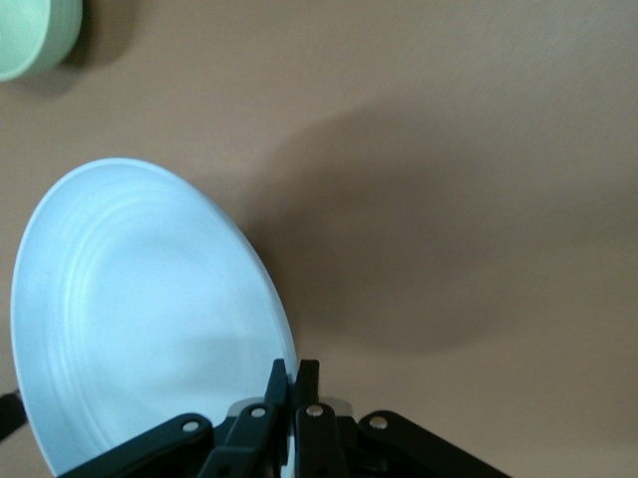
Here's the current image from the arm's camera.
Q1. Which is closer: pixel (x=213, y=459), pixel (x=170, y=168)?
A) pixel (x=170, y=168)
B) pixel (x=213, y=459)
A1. B)

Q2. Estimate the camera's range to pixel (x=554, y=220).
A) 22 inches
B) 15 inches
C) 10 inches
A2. C)

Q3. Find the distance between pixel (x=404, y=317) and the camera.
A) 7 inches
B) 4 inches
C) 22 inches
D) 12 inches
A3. D)

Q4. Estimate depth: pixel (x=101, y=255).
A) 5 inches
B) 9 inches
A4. B)

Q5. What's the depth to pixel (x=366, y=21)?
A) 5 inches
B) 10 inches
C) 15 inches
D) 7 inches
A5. B)

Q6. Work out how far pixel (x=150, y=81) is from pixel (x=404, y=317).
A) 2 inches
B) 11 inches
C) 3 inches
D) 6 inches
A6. B)

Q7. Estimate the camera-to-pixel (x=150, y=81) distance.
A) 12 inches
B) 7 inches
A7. A)

